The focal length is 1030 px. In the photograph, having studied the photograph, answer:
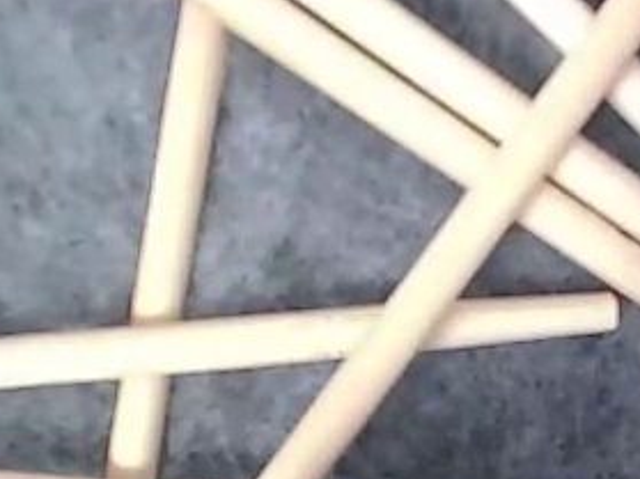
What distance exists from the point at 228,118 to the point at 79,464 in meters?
0.04

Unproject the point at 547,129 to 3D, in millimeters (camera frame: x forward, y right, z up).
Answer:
(114, 25, 12)

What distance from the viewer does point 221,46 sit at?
0.12m

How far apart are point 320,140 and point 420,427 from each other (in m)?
0.04

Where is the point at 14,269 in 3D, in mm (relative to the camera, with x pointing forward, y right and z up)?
(126, -34, -4)

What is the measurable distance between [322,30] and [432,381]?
42mm

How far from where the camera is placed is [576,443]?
124 mm

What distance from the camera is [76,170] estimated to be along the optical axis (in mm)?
125

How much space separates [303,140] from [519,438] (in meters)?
0.04

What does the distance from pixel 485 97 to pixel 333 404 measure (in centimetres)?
3.8

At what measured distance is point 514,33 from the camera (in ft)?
0.40

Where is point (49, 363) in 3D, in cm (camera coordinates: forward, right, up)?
(12.2, -3.0, -1.4)

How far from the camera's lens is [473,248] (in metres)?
0.12

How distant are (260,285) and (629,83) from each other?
48mm

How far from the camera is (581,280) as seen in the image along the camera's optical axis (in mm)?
122

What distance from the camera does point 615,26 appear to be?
0.376 feet

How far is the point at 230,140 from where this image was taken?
12.3 cm

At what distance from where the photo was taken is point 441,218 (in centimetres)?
12.3
